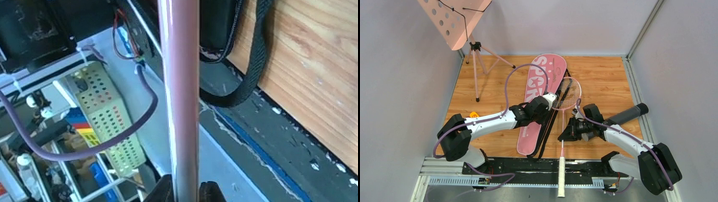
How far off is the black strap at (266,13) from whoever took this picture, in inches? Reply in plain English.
The black strap at (266,13) sits 8.6 inches from the camera.
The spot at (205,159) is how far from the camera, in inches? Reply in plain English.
The distance from the camera to the spot at (205,159) is 18.5 inches.
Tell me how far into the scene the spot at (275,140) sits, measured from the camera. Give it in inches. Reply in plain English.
The spot at (275,140) lies at roughly 11.2 inches from the camera.
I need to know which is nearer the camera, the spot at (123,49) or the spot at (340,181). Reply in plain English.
Depth-wise, of the spot at (123,49) and the spot at (340,181), the nearer is the spot at (340,181).
